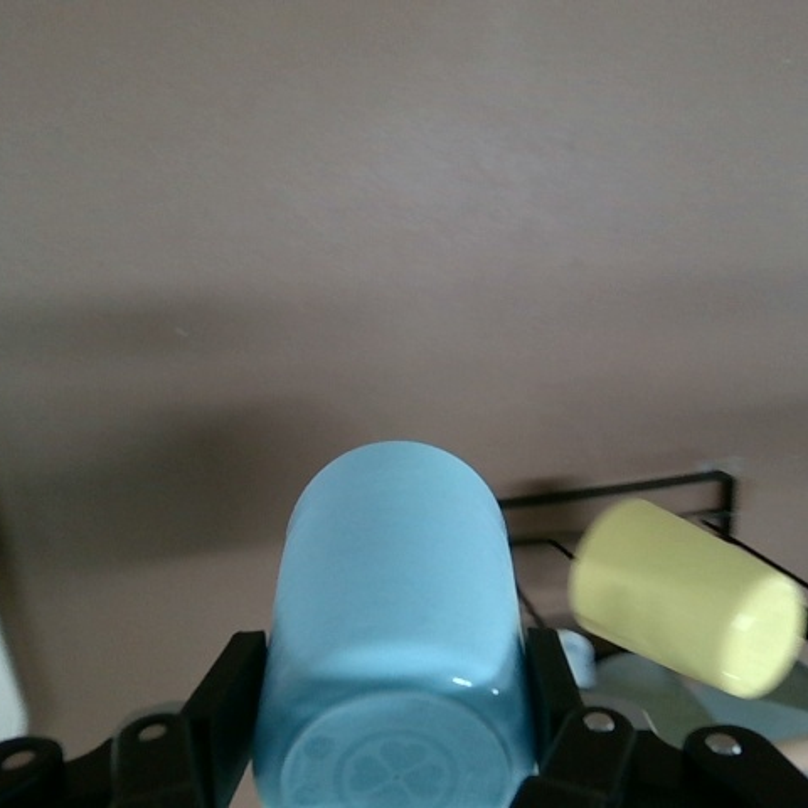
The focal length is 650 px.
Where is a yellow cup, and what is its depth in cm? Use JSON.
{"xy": [685, 593], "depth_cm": 28.4}
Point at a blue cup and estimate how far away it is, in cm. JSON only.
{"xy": [391, 613], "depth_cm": 12.5}
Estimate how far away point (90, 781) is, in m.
0.106
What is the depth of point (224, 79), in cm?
32.4
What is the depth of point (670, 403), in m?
0.429
